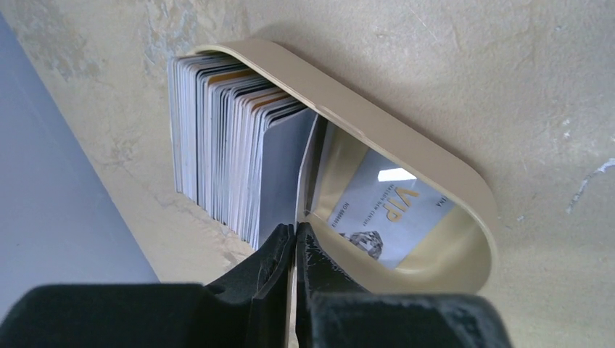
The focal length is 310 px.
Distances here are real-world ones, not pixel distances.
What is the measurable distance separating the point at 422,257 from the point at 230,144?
131 mm

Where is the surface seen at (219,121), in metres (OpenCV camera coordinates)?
(-0.043, -0.026, 0.144)

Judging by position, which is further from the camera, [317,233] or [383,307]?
[317,233]

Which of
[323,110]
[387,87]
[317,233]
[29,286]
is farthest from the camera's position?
[29,286]

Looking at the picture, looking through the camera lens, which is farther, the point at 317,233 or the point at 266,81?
the point at 317,233

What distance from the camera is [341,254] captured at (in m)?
0.21

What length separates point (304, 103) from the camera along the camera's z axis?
5.31 inches

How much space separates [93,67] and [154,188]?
125 mm

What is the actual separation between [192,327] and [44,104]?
462 millimetres

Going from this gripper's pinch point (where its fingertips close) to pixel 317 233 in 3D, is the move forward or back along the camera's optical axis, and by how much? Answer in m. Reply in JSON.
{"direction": "forward", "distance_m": 0.065}

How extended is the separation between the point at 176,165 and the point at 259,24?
3.72 inches

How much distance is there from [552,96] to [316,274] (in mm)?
123

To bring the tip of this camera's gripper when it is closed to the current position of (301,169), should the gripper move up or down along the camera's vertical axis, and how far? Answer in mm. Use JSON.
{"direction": "up", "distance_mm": 29}

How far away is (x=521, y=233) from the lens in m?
0.16

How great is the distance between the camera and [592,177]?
0.439ft

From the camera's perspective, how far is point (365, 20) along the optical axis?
0.15 meters

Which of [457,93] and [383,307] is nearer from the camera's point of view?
[383,307]

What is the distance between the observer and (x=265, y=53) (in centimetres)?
15.3

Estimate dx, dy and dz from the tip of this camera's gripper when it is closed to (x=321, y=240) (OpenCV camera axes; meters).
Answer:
(0.014, 0.018, 0.062)

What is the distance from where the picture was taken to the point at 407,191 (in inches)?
6.85

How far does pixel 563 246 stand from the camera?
0.500ft

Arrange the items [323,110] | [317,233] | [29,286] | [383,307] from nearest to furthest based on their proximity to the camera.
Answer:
1. [383,307]
2. [323,110]
3. [317,233]
4. [29,286]

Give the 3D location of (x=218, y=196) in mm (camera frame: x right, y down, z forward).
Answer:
(-52, 11, 173)

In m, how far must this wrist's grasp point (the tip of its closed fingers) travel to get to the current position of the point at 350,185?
0.06

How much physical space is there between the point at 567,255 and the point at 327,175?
13.1 centimetres

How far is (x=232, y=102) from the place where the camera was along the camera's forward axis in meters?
0.14

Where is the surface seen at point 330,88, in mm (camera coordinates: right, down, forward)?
(9, -43, 152)
